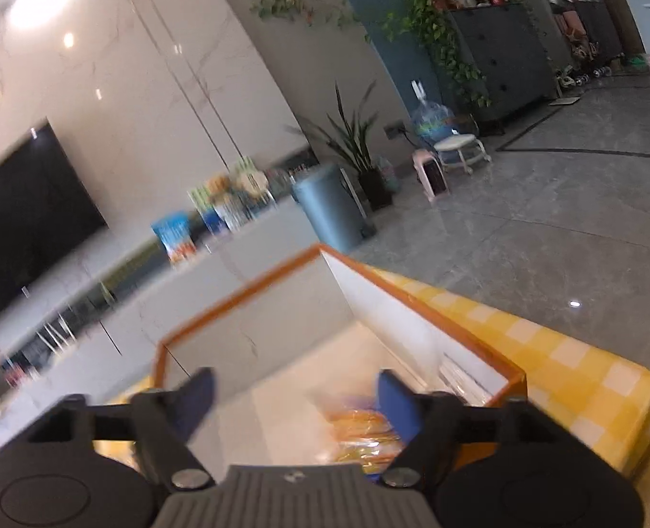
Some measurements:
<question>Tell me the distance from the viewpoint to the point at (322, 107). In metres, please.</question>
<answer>1.99</answer>
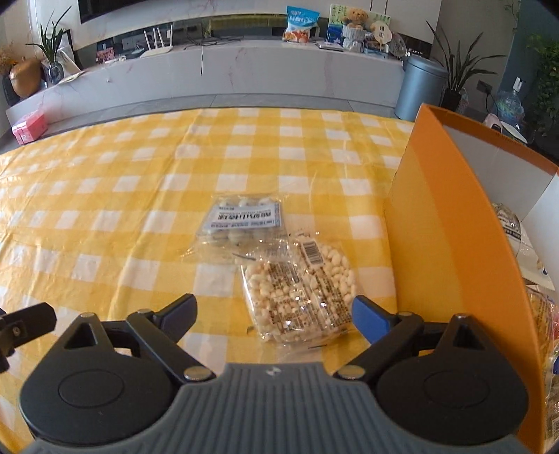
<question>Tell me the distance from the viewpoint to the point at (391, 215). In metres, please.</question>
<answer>0.22</answer>
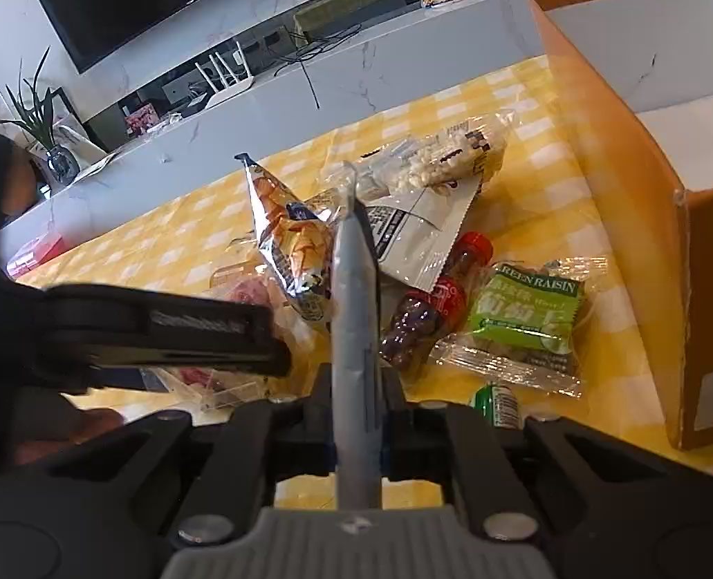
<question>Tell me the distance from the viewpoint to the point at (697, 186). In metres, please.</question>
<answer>0.26</answer>
